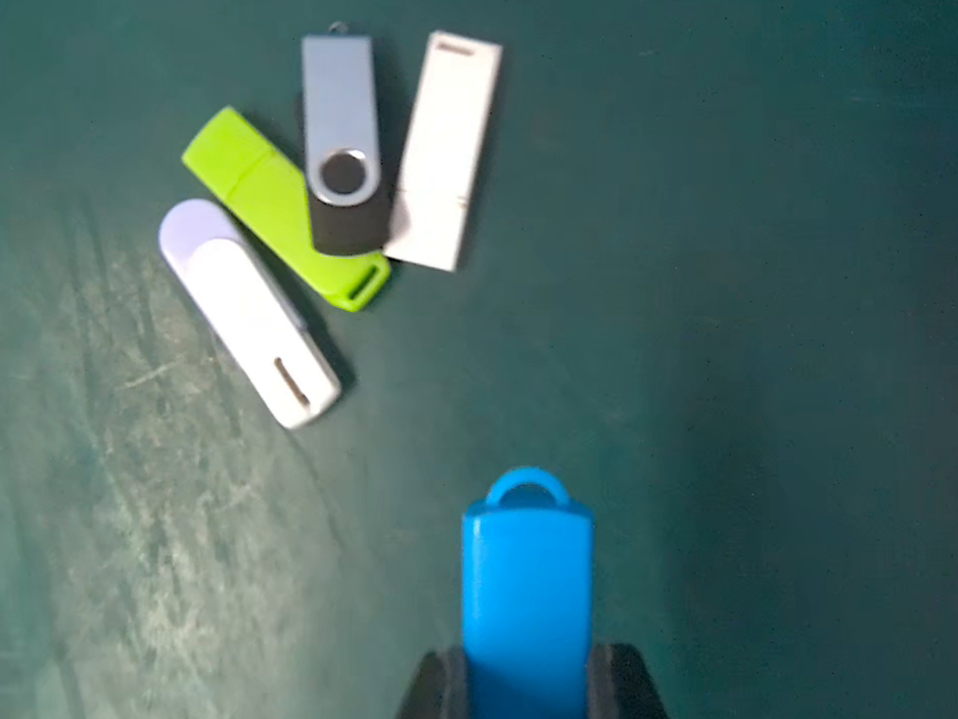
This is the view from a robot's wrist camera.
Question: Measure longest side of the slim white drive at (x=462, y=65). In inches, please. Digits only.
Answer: 2.2

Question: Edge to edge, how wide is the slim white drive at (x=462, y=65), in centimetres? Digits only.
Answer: 1.9

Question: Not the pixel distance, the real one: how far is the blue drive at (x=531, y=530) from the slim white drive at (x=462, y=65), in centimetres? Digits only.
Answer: 12.4

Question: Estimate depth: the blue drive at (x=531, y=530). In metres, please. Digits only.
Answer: 0.089

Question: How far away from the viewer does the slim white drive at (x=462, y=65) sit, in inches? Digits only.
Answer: 7.0

